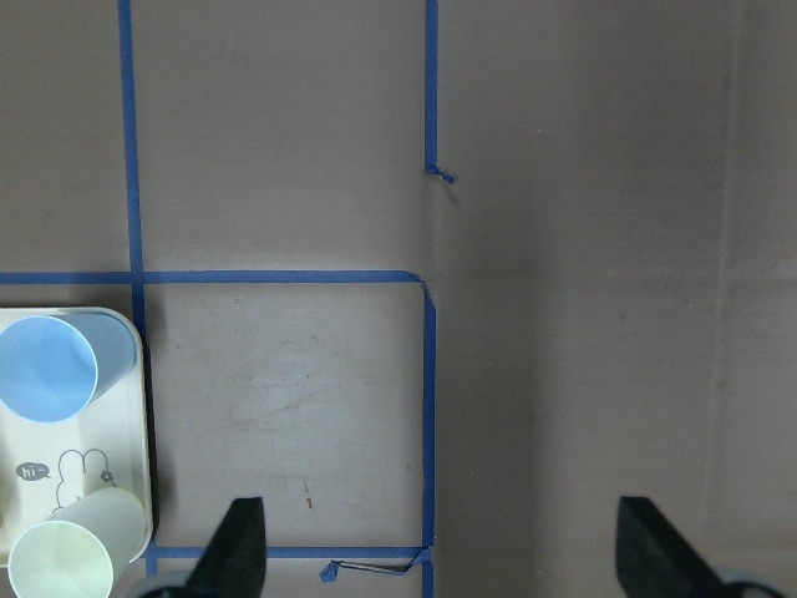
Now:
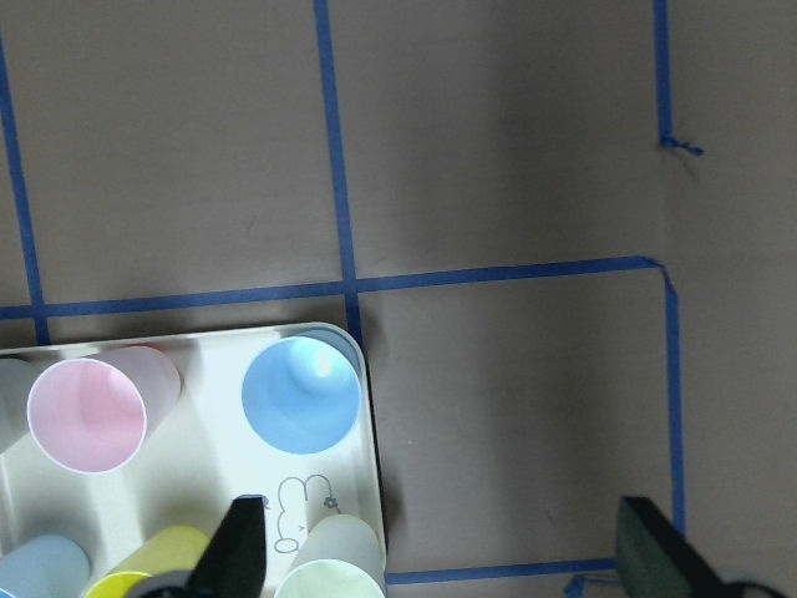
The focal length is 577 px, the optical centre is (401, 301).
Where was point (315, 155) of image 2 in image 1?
[111, 153]
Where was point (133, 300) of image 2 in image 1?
out of view
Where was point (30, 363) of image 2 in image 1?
out of view
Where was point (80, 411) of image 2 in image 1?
out of view
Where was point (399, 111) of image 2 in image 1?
[190, 121]
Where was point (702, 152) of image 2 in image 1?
[460, 182]
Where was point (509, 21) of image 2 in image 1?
[294, 51]
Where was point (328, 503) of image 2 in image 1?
[104, 477]
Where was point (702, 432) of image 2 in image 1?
[454, 437]
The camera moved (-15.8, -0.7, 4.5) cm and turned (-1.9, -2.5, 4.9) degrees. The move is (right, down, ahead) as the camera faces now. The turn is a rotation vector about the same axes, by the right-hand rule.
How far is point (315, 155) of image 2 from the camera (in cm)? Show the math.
Match in image 1: (111, 153)
Lens distortion: small
With the camera's turn undone = (111, 153) rotated by (1.9, 2.5, -4.9) degrees = (127, 160)
Shift in x = 127 - 315 = -188 px
Pixels from centre = 127 - 401 = -274 px
Depth = (focal length × move right - pixels from centre × move ahead) / shift = (577 × (-15.8) - (-274) × 4.5) / (-188) = (-9116.6 - (-1233)) / (-188) = -7883.6 / (-188) = 41.9 cm
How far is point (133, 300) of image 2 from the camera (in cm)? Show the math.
Match in image 1: out of view, so can't triangulate
Estimated depth ≈ 43.4 cm
